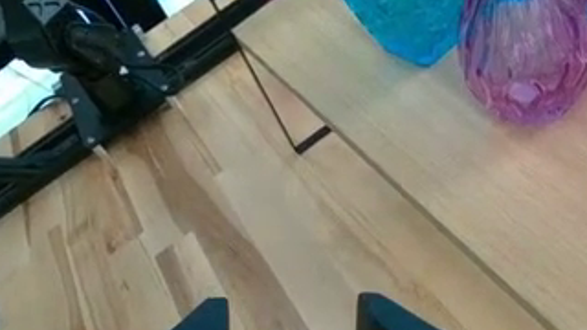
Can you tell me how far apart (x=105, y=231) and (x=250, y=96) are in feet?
0.710

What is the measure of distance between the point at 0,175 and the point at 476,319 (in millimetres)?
561

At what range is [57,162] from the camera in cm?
70.9

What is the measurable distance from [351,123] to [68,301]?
365 mm

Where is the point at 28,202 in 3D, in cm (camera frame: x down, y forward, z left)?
(4.6, 70.3, 32.6)

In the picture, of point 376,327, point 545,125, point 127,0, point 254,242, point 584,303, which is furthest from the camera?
point 127,0

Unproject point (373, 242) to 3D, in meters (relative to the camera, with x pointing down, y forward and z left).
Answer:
(0.062, 0.474, -0.062)

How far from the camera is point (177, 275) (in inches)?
20.86

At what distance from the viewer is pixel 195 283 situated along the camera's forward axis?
20.25 inches

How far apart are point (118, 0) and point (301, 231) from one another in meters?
0.718

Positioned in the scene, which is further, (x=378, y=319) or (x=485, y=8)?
(x=485, y=8)

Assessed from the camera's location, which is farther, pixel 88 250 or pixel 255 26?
pixel 88 250

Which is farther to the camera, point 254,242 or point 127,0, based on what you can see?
point 127,0

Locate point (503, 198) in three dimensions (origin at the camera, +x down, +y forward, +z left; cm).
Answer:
(1.6, 28.0, -9.5)

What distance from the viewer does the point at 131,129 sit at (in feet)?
2.365

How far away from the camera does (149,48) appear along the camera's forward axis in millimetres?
827

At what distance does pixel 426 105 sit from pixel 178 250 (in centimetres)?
30.0

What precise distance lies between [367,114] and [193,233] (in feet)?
0.866

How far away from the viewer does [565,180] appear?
27.5cm

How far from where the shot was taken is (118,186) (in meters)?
0.655

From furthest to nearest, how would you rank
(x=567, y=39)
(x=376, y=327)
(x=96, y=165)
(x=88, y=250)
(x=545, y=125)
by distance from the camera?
(x=96, y=165) > (x=88, y=250) > (x=545, y=125) > (x=567, y=39) > (x=376, y=327)

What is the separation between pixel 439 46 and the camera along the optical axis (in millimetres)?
352

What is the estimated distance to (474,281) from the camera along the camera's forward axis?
42.1cm
